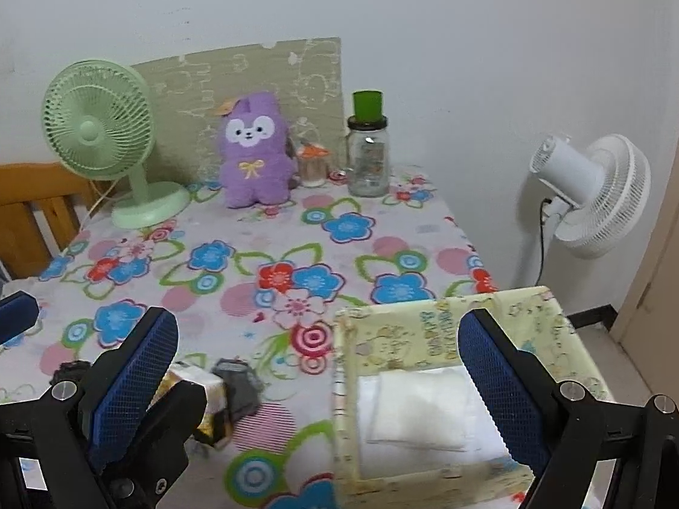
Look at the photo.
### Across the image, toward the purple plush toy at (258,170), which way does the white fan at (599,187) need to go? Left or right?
left

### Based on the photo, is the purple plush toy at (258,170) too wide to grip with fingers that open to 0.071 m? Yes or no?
Yes

